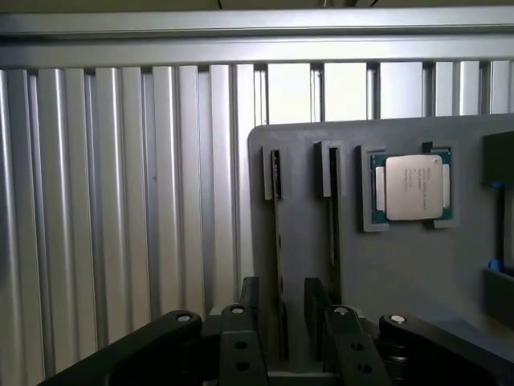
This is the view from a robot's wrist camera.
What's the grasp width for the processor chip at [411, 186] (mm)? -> 38 millimetres
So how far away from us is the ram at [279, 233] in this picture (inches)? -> 8.4 inches
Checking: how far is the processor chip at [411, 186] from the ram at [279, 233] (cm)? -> 9.2 centimetres
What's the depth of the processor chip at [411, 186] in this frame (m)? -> 0.205 metres
